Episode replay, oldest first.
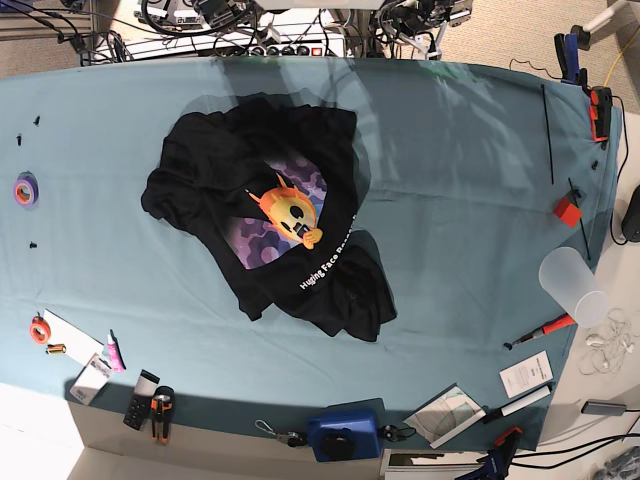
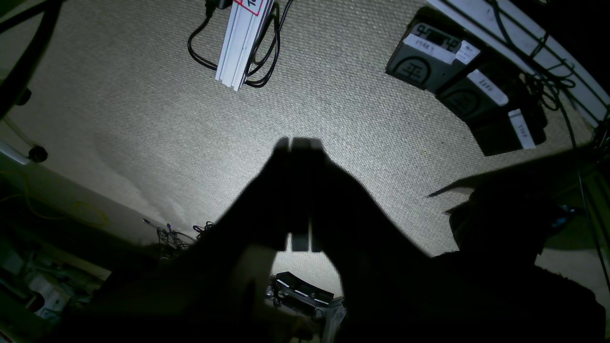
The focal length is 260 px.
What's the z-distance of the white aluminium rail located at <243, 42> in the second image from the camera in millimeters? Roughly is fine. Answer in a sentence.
The depth is 562 millimeters.
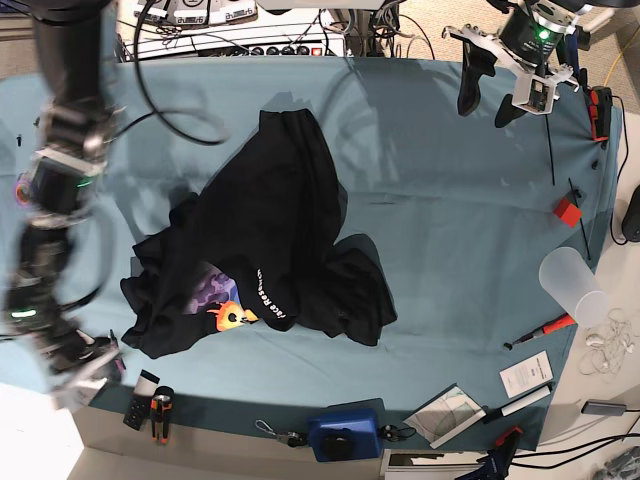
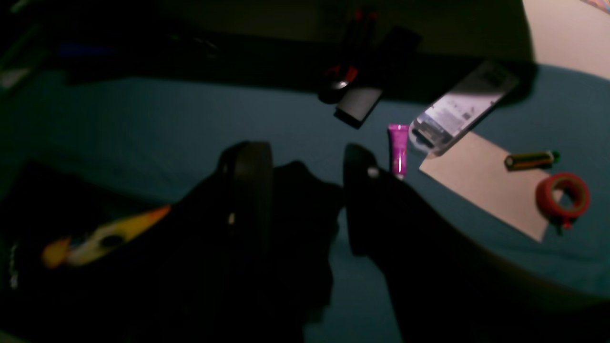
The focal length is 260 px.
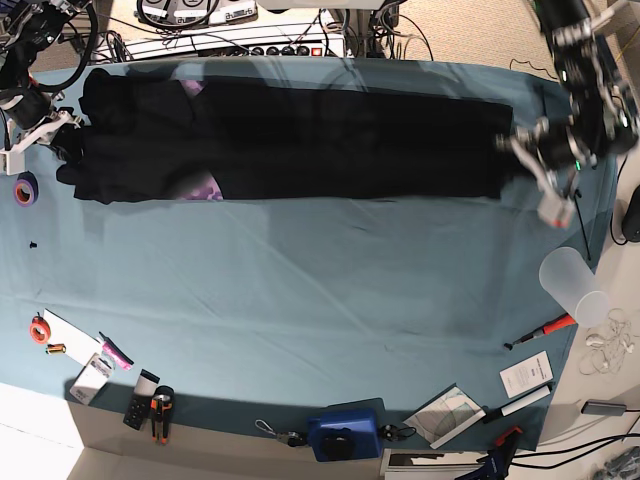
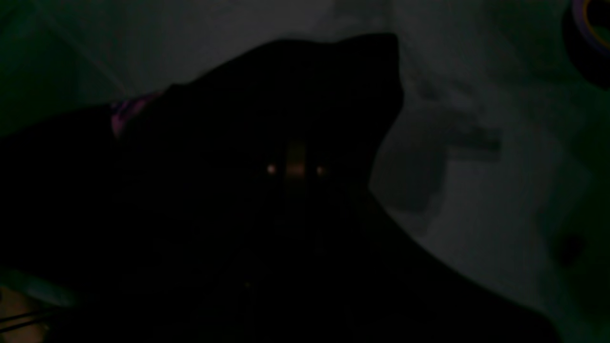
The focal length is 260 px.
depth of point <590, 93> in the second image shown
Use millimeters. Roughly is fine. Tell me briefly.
Roughly 465 millimeters from the viewpoint.
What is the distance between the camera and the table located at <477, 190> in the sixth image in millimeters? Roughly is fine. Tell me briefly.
Around 154 millimeters.
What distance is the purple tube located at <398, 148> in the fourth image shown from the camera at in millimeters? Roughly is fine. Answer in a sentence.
It's roughly 295 millimeters from the lens.
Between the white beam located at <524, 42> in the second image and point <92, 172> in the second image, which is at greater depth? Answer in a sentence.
I'd go with point <92, 172> in the second image.
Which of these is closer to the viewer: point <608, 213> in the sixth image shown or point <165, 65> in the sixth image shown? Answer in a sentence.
Point <608, 213> in the sixth image shown is in front.
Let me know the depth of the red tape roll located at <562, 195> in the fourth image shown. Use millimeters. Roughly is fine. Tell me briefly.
Looks like 273 millimeters.
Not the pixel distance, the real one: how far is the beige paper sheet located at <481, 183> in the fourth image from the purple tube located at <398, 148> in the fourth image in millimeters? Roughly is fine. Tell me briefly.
About 96 millimeters, straight-line.
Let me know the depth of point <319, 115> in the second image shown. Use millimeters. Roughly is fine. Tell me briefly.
Depth: 692 millimeters.
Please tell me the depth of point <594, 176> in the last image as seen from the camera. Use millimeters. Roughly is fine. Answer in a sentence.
Point <594, 176> in the last image sits about 139 millimeters away.
